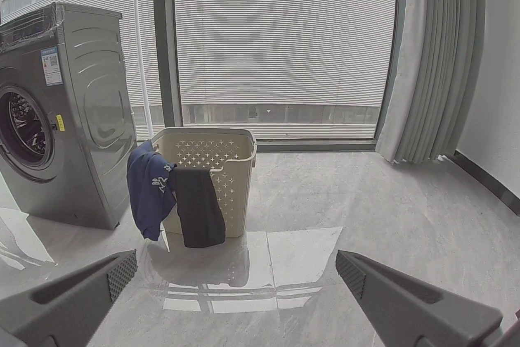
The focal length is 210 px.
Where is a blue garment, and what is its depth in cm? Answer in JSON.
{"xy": [149, 170], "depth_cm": 60.8}
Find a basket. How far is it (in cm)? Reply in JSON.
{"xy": [226, 150], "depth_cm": 86.6}
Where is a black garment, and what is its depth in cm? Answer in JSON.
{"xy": [201, 217], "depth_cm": 64.2}
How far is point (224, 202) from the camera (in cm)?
68.1
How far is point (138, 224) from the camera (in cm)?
66.8
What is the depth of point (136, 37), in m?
1.103
